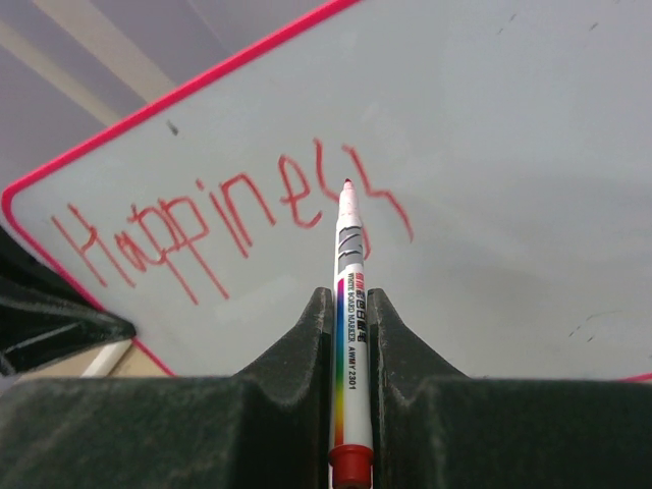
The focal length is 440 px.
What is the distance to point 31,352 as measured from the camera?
1.043 ft

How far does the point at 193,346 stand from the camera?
1.107 feet

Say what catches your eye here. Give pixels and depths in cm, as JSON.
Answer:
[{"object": "marker", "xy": [352, 346], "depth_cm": 11.5}]

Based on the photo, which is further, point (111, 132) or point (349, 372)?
point (111, 132)

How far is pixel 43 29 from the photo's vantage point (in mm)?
647

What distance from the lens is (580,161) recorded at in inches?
8.24

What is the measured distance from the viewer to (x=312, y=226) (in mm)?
263

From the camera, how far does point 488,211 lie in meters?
0.234

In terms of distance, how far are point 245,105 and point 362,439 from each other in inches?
7.29

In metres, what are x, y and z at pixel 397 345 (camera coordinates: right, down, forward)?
(0.018, 0.025, 0.107)

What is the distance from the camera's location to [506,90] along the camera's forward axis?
0.656ft

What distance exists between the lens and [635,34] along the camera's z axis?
177 mm

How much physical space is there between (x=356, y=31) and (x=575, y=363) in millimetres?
248

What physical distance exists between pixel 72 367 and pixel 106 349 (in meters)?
0.084

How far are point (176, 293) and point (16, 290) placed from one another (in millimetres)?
98

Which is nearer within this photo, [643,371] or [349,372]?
[349,372]

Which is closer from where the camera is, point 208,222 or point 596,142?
point 596,142

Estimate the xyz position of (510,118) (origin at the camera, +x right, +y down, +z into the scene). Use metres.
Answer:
(0.089, -0.060, 0.206)
